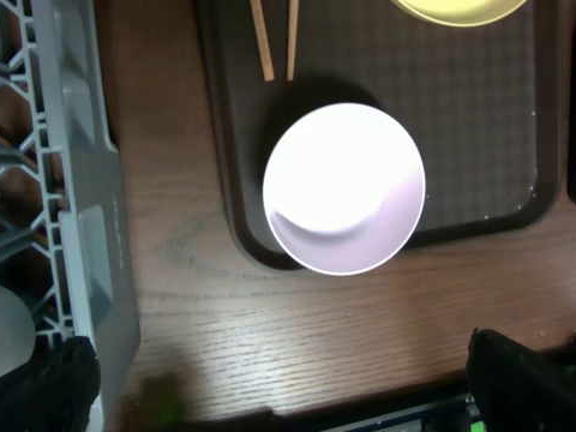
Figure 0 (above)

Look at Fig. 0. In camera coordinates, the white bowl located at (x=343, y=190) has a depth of 0.316 m.
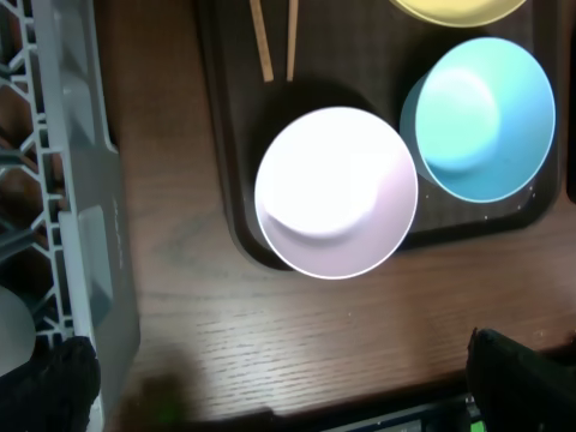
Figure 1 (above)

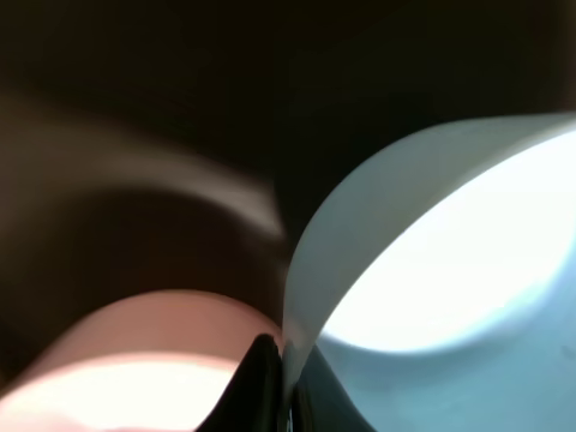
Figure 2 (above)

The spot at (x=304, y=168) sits 0.129 m from the camera.
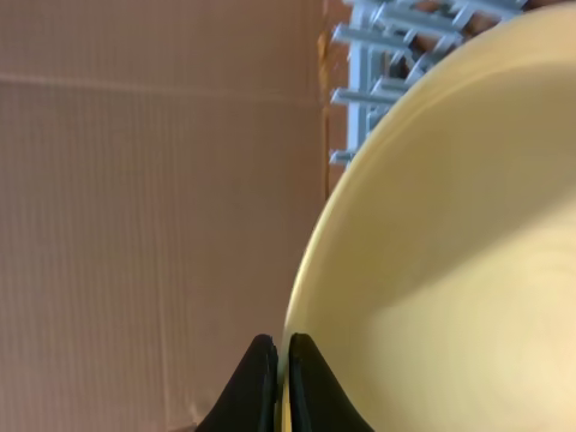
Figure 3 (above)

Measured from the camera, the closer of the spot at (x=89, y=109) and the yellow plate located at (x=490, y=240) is the yellow plate located at (x=490, y=240).
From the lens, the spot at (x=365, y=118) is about 0.416 m away.
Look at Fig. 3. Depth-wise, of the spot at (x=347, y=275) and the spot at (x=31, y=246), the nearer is the spot at (x=347, y=275).
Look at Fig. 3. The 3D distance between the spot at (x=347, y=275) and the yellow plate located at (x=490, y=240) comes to 0.044 m.
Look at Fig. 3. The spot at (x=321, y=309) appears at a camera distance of 0.099 m.
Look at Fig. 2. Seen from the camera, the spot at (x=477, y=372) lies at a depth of 0.127 m.
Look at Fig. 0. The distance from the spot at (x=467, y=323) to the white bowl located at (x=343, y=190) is 0.182 m.
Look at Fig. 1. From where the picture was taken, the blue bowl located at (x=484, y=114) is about 0.340 m away.
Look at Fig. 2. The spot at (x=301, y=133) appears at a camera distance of 0.124 m.
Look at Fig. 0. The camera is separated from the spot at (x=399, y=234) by 0.288 m.
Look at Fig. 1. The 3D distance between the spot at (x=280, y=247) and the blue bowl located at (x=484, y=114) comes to 0.217 m.
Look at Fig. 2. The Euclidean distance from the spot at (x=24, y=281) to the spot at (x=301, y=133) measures 0.112 m.
